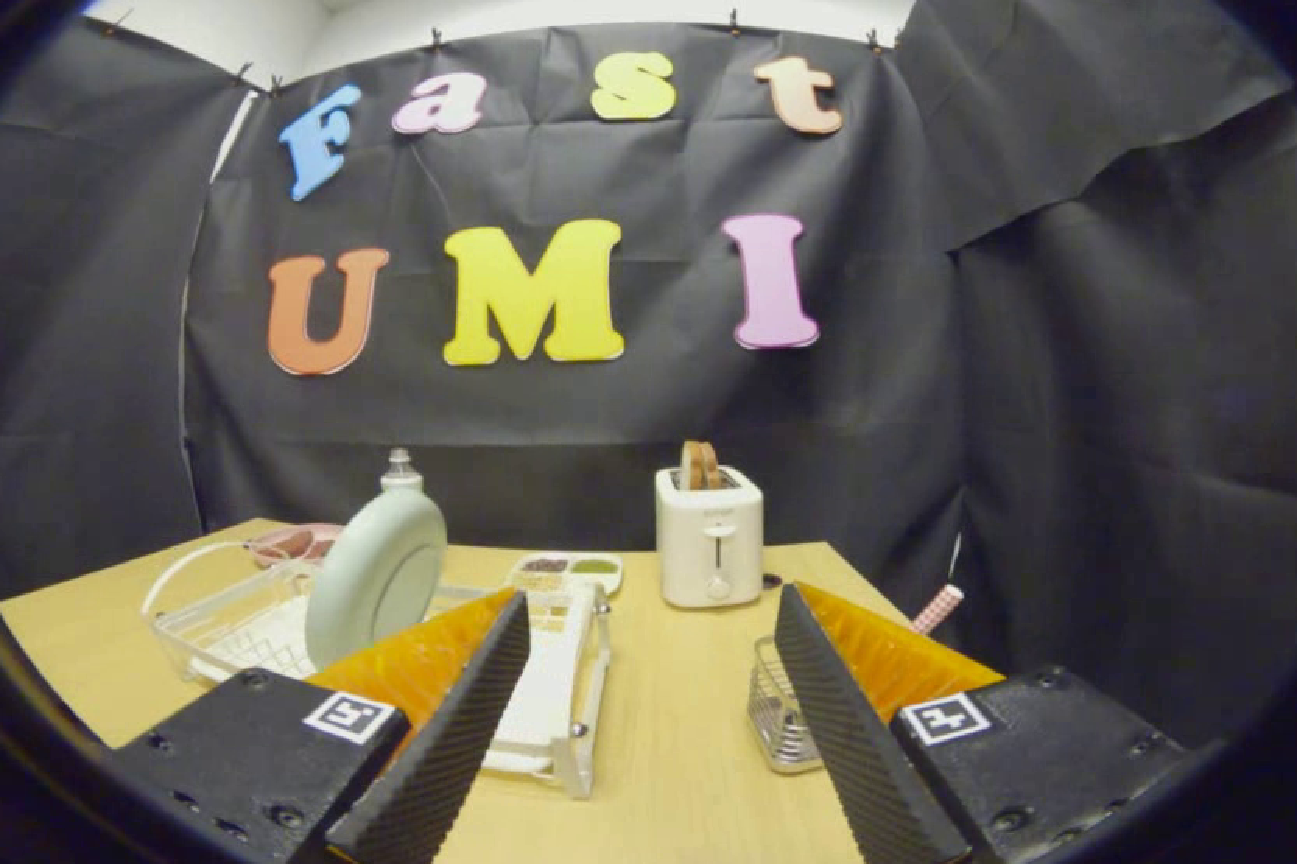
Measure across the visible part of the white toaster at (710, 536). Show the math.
Actual span: about 12.3 cm
Edge pixels: (658, 538), (762, 535)
Span in pixels = sqrt((762 - 658)^2 + (538 - 535)^2) = 104 px
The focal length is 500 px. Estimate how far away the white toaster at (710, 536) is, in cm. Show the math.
Distance = focal length * actual span / span in pixels = 500 * 12.3 / 104 = 59.1 cm
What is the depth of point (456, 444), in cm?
89.9
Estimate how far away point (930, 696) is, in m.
0.075
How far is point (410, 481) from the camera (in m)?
0.639
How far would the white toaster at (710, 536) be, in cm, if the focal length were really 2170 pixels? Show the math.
Distance = focal length * actual span / span in pixels = 2170 * 12.3 / 104 = 256.6 cm
